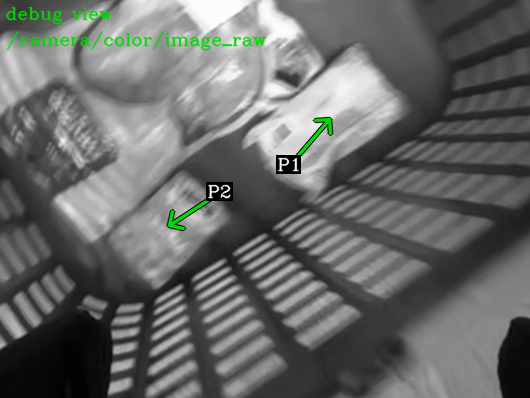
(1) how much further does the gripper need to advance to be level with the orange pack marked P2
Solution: 0.240 m
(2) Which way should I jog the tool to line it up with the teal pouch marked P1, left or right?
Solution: right
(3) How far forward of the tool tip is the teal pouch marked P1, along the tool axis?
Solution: 0.308 m
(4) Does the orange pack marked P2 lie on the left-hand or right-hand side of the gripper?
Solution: left
